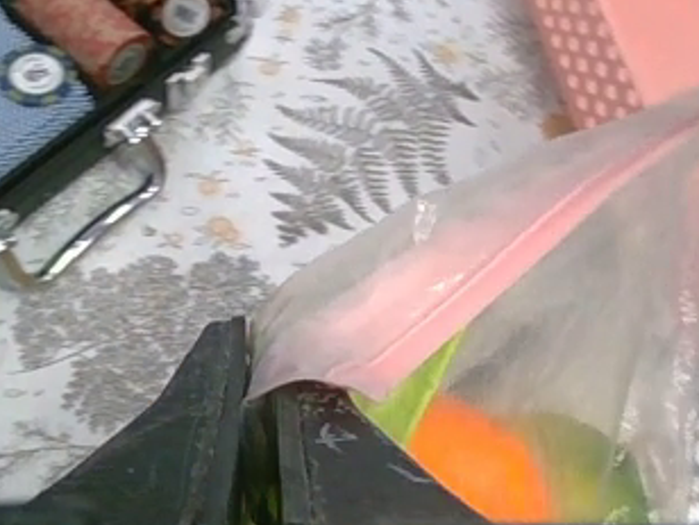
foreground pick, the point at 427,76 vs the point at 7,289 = The point at 7,289
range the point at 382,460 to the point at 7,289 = 16.5 inches
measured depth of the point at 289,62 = 22.3 inches
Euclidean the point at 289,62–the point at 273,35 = 0.8 inches
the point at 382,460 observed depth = 3.7 inches
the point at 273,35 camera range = 22.6 inches
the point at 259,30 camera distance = 22.6 inches
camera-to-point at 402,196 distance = 21.3 inches
